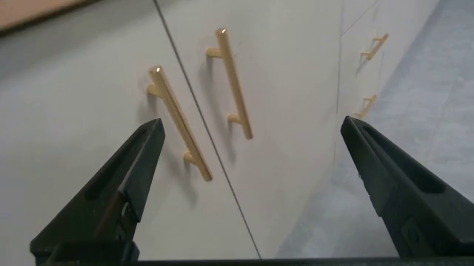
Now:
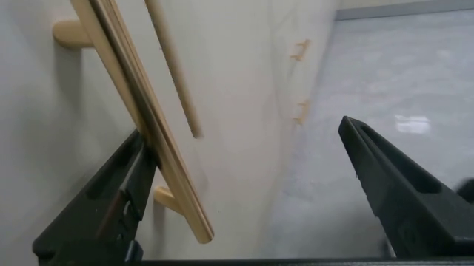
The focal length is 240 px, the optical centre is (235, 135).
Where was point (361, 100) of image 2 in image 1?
[447, 100]
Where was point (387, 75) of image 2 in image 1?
out of view
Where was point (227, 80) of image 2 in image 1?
[282, 92]
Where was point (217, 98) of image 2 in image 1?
[271, 107]
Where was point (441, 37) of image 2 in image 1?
out of view
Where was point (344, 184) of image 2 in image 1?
hidden
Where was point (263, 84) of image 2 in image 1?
[320, 88]
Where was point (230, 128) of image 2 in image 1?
[280, 129]
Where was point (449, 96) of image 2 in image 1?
out of view
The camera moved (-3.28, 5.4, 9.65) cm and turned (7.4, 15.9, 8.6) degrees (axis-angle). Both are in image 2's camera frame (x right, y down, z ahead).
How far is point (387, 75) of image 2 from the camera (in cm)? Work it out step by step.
In image 1: out of view, so can't triangulate
Depth by eye ~ 130.9 cm
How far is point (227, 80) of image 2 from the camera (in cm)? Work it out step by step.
In image 1: (282, 92)
Lens distortion: small
Corrected for the turn = (282, 92) rotated by (-7.4, -15.9, -8.6) degrees = (210, 122)
Disparity in y = 122 - 80 = 42 px
Pixels from centre = 122 - 135 = -13 px
Depth = (focal length * move down - pixels from centre * move ahead) / disparity = (240 * 5.4 - (-13) * 9.65) / 42 = (1296 - (-125.45)) / 42 = 1421.45 / 42 = 33.8 cm
